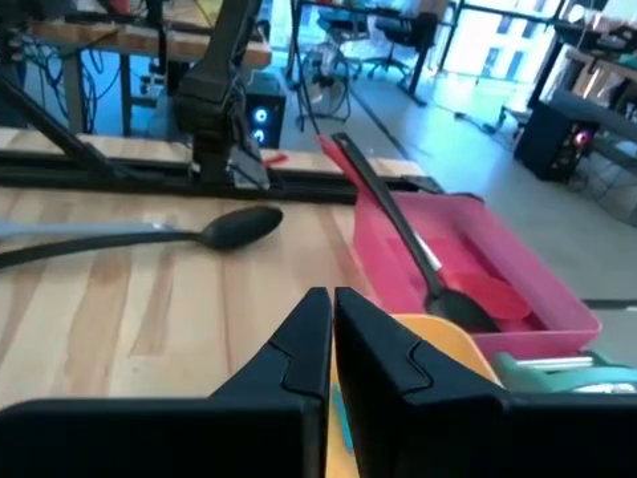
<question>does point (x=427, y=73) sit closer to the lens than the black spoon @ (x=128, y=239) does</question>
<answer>no</answer>
